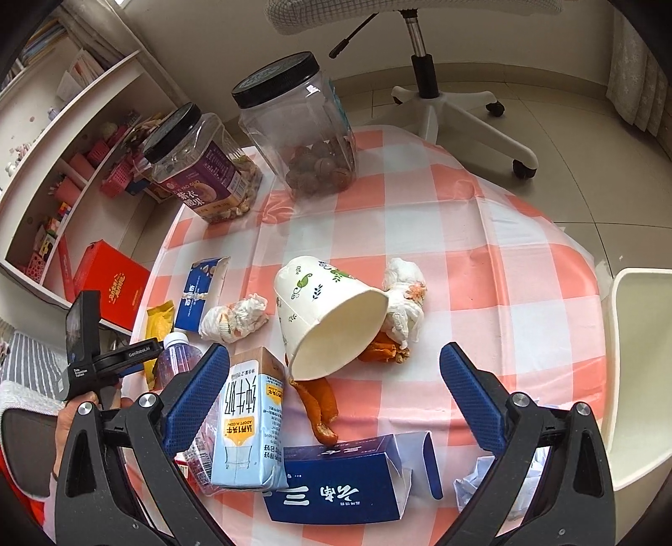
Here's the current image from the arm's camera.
Judging from the image, how far is the dark blue cardboard box seen at (x=336, y=492) from the pale blue milk carton seen at (x=248, y=424)?
Answer:
about 7.9 centimetres
Judging from the image, how far is the point at (x=120, y=237) from the point at (x=216, y=110)?
Answer:
about 82.7 centimetres
Judging from the image, how far is the point at (x=472, y=89) from the point at (x=358, y=206)?
Answer:
about 93.1 centimetres
Judging from the image, how far is the point at (x=345, y=288) from the point at (x=230, y=351)?
Answer:
about 16.4 centimetres
Estimate how far from the lens the dark blue cardboard box seen at (x=336, y=492) is.
Answer:
about 12.8 centimetres
depth from camera for the pale blue milk carton seen at (x=248, y=424)
Answer:
about 15.7 centimetres
Quick one: the point at (x=120, y=237) or the point at (x=358, y=206), which is farther out from the camera?
Answer:
the point at (x=120, y=237)
